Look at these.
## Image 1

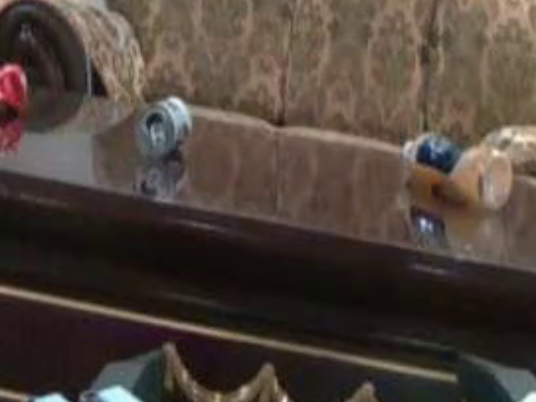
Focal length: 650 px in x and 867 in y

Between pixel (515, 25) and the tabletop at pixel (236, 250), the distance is 196.2 centimetres.
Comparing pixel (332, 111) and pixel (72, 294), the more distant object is pixel (332, 111).
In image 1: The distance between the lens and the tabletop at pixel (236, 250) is 64.5 centimetres.
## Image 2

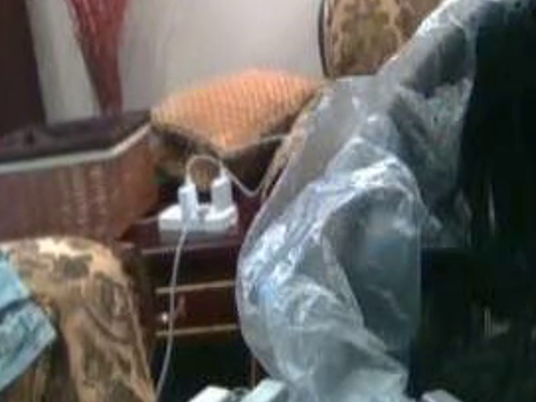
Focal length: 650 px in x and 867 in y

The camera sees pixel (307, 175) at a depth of 17.2 centimetres.
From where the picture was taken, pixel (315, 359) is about 14.4 centimetres away.
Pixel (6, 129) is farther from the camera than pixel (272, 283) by 209.2 centimetres.
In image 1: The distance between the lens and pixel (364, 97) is 232.7 centimetres.
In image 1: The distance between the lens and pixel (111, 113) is 120.2 centimetres.
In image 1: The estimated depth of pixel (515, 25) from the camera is 229.1 centimetres.
